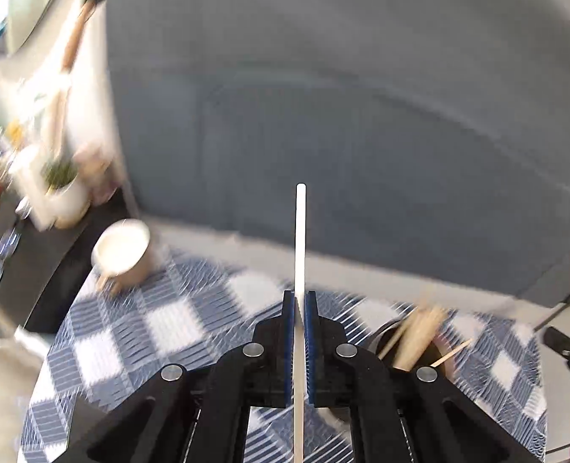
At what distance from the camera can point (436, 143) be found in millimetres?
278

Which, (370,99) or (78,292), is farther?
(78,292)

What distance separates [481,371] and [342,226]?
15.87 inches

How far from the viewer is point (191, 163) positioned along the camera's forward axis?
0.39 metres

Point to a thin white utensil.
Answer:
(300, 247)

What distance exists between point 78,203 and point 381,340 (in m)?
0.51

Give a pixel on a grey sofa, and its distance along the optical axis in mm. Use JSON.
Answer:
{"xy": [361, 129], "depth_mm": 293}

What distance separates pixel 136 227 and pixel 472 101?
520mm

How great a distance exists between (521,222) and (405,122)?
0.29 meters

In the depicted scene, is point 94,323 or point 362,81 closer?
point 362,81

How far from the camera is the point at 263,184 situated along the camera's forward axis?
387 mm

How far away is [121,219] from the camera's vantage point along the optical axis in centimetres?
45.5

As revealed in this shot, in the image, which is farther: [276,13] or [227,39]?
[227,39]

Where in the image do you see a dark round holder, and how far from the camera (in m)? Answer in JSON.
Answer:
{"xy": [432, 356], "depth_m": 0.227}

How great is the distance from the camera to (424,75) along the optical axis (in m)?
0.22

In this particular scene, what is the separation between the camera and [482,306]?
448mm

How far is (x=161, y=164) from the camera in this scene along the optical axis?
0.40 meters

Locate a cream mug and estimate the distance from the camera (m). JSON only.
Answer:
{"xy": [122, 252], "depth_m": 0.354}

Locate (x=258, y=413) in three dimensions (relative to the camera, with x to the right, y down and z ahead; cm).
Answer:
(-3.9, 24.2, 28.4)

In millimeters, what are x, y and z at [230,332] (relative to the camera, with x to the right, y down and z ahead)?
(-83, 151, 363)

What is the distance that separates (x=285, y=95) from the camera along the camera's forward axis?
285mm
